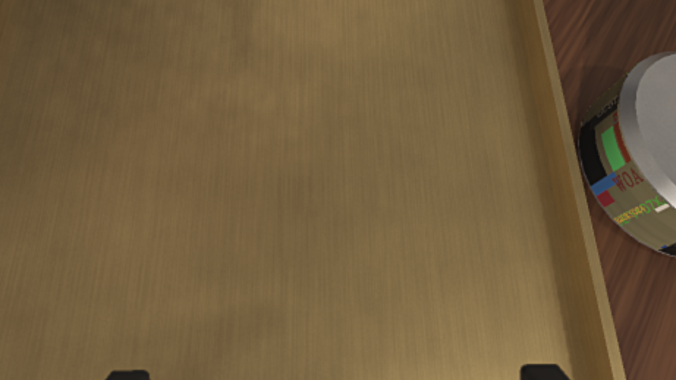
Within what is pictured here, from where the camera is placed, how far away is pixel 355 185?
20.1 cm

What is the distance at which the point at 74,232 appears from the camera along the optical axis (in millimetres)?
175

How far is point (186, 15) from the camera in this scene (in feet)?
0.72

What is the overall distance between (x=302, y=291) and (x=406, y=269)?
4.0cm

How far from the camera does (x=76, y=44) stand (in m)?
0.20

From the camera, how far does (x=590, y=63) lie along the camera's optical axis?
25.3 cm

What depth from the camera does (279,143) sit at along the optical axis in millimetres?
202

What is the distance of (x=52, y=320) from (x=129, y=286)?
2.5cm

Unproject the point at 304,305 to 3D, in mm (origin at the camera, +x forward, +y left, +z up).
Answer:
(179, 12, -41)

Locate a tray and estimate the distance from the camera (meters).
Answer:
(241, 206), 0.189 meters

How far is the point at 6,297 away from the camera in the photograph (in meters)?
0.16

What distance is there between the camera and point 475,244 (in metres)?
0.20

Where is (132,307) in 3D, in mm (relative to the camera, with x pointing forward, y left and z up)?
(169, 68, -39)
